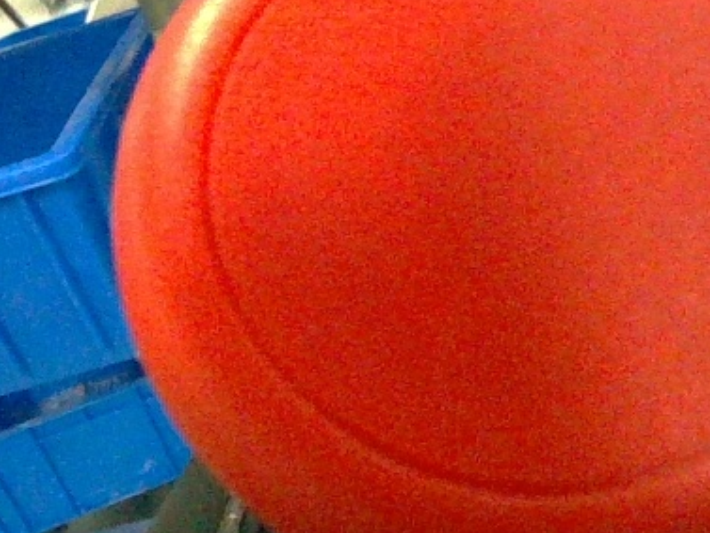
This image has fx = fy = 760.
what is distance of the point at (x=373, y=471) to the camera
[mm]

65

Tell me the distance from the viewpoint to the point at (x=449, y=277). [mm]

69

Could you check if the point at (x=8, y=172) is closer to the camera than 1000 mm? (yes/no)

Yes.

